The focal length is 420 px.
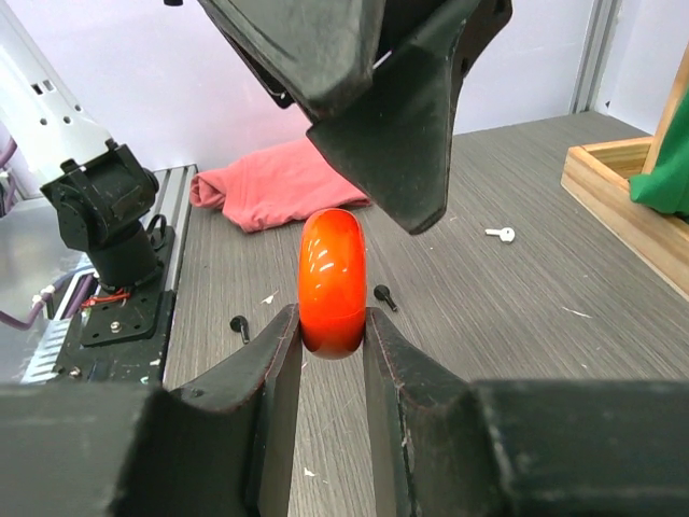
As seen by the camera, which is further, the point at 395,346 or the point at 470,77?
the point at 470,77

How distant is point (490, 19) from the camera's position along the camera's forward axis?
0.540 ft

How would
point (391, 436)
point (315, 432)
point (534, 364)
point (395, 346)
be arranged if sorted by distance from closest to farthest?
point (391, 436) → point (395, 346) → point (315, 432) → point (534, 364)

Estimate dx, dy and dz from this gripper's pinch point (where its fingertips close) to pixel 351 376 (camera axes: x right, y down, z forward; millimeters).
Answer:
(13, 76, 200)

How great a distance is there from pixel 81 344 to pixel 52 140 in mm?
188

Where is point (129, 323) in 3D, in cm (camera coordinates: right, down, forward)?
(-20.6, 5.9, 41.5)

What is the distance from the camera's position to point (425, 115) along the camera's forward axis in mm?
138

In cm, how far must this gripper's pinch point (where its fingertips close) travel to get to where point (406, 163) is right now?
5.7

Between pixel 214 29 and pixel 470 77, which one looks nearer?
pixel 214 29

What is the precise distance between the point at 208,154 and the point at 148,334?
1.350 ft

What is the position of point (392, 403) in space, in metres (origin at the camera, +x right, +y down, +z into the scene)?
(0.009, 0.022, 0.067)

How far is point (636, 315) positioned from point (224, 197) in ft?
1.591

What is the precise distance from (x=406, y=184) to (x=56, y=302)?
1.584 ft

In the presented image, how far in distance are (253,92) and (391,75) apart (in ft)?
1.911

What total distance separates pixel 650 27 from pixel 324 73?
0.803 metres

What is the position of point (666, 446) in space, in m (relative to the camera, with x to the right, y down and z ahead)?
(0.024, 0.013, 0.031)

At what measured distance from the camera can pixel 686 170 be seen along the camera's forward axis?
0.335m

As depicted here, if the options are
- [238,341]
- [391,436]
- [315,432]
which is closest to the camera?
[391,436]

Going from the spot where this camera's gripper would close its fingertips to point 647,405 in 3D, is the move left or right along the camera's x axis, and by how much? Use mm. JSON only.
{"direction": "right", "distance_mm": 26}

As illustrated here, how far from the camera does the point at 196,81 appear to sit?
2.145 ft

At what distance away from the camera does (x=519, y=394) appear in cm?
3.3

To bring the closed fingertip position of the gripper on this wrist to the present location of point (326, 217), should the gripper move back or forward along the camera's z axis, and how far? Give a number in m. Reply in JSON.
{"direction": "back", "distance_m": 0.019}

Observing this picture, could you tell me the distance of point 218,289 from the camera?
45.9cm

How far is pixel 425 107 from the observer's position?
0.457ft

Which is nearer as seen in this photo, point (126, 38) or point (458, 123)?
point (126, 38)

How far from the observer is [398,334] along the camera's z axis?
11.3cm

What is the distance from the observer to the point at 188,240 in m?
0.541
